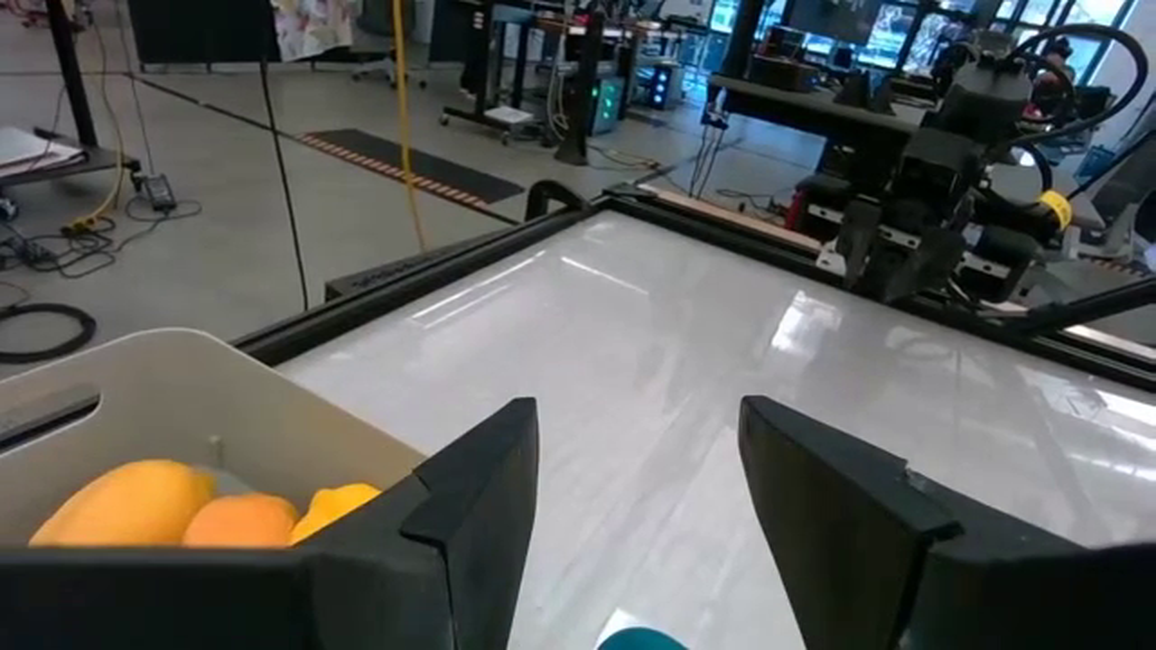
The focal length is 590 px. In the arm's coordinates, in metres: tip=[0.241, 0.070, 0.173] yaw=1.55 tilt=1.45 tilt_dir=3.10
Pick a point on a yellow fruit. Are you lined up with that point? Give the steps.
Yellow fruit: pixel (134, 508)
Where the gripper would land if it went straight down: below the image
Gap right in the image ≈ -0.167 m
Gap up in the image ≈ 0.084 m
Image right, in the arm's axes = (cos(yaw), sin(yaw)) = (cos(1.55), sin(1.55)) = (0.021, 1.000)
Image up, in the arm's axes = (-sin(yaw), cos(yaw)) = (-1.000, 0.021)
Move = gap right * image right + gap up * image up = -0.167 * (0.021, 1.000) + 0.084 * (-1.000, 0.021) = (-0.088, -0.165) m
Target = tip + move = (0.241, 0.070) + (-0.088, -0.165) = (0.153, -0.095) m
Distance to move = sqrt((-0.088)^2 + (-0.165)^2) = 0.187 m
Lined up (within 0.02 m)? 0.187 >= 0.02, so no
